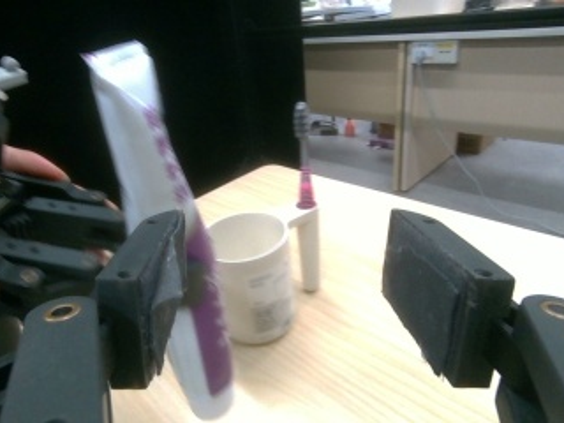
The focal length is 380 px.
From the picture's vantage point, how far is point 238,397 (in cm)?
29.4

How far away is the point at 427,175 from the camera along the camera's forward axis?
78.67 inches

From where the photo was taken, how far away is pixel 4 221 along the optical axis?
163 millimetres

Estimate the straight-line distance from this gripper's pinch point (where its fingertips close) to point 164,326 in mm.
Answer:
45

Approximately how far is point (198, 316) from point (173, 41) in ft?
3.154

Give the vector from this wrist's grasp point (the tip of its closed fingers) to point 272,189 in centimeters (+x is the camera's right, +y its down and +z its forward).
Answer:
(-1.6, -4.1, 49.0)

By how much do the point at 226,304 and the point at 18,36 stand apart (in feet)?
2.358

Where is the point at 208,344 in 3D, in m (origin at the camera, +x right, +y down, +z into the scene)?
(-0.032, 0.058, 0.164)

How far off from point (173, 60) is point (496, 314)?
104.1 cm

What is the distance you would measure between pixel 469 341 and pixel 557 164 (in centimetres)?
234.3

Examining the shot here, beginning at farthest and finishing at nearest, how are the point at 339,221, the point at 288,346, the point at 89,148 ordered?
the point at 89,148 > the point at 339,221 > the point at 288,346

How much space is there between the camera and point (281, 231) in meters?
0.332

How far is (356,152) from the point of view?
2251mm

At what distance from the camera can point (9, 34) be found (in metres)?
0.676

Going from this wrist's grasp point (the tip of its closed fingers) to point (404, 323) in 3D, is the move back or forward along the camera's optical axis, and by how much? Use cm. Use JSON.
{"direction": "back", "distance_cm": 1.8}

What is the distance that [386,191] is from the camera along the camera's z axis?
71.69 inches

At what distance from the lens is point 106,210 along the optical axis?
0.187 meters

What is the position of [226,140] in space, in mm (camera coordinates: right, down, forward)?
(-177, -225, 1199)

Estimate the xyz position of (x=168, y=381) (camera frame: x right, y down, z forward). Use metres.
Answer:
(-0.095, 0.141, 0.310)

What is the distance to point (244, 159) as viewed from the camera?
128.4cm

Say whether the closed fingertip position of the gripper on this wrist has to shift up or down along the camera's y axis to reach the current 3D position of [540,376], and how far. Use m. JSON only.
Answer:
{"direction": "down", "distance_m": 0.018}

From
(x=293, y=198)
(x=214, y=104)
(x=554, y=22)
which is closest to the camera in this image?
(x=293, y=198)

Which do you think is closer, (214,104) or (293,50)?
(214,104)

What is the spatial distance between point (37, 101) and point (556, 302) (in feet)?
2.960

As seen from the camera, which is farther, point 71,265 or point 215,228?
point 215,228

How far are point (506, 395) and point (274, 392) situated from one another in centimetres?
25.5

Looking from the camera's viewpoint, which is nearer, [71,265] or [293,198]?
[71,265]
